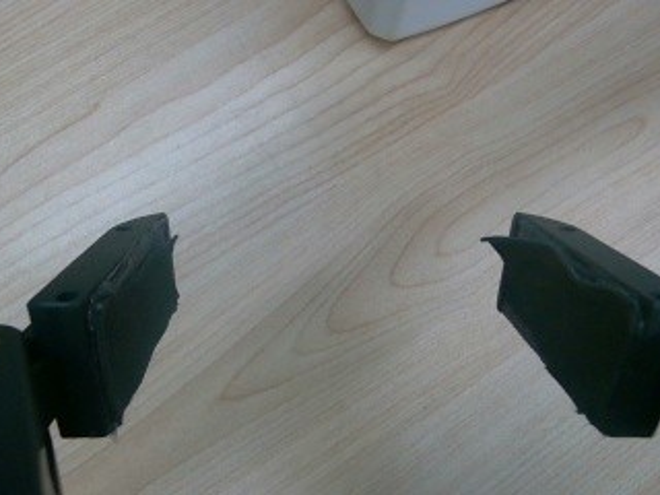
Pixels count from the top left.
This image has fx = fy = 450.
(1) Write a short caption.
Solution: An open black gripper above a pale wood-grain surface.
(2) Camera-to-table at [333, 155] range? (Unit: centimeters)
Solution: 18.4 cm.
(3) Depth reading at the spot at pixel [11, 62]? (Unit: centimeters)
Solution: 18.3 cm.
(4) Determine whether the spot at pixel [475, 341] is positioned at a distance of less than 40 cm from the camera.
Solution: Yes.
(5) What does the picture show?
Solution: Two black gripper fingers are spread open over a light wood-grain surface, with the corner of a pale grey or white object at the top edge.
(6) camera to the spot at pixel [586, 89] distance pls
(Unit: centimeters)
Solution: 19.6 cm.
